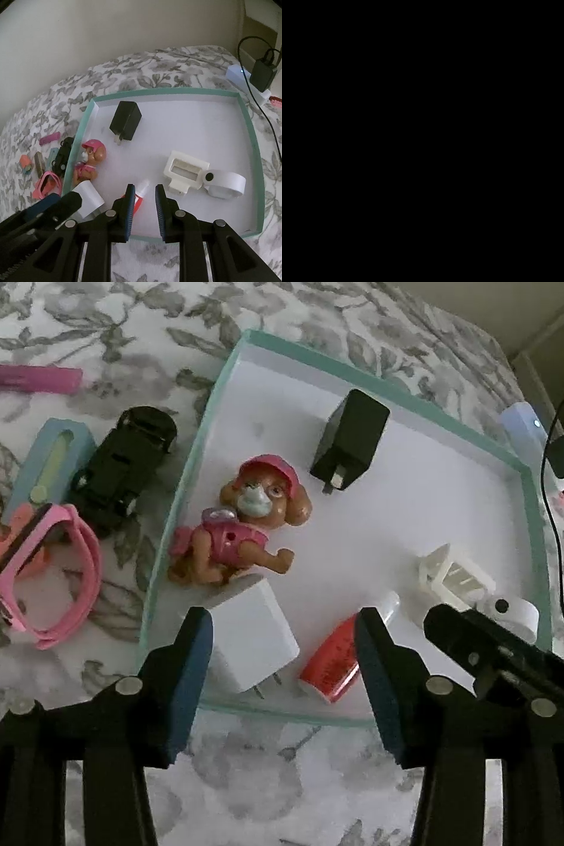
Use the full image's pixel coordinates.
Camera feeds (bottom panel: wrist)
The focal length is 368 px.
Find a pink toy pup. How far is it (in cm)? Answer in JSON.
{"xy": [243, 519], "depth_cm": 18.0}
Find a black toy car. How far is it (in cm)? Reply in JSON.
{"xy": [121, 468], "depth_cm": 17.1}
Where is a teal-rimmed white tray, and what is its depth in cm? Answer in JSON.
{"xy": [532, 531], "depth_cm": 27.2}
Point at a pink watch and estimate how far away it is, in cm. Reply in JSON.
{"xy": [53, 573], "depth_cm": 16.3}
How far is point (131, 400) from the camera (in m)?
0.213
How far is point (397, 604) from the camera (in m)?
0.219
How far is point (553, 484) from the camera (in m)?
0.326
